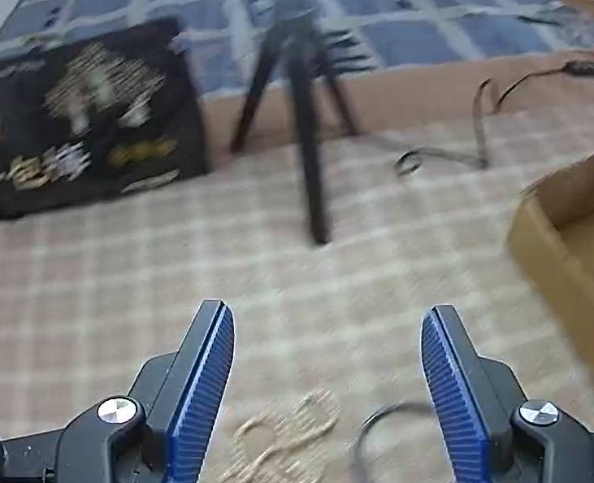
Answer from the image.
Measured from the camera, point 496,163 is 43.4 centimeters away.
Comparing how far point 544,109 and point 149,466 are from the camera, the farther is point 544,109.
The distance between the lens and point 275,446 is 29.2 centimeters.
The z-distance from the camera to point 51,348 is 33.7 centimeters.
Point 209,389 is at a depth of 10.2 centimeters.
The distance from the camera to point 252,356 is 33.2 centimeters.
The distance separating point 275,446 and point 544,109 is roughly 43.1 centimeters.
